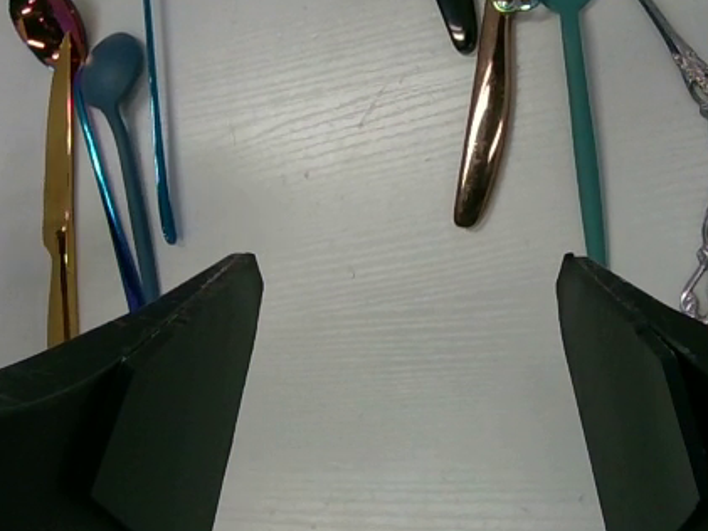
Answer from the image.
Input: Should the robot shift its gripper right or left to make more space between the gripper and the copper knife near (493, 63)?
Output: left
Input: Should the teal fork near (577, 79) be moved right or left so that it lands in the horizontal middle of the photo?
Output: left
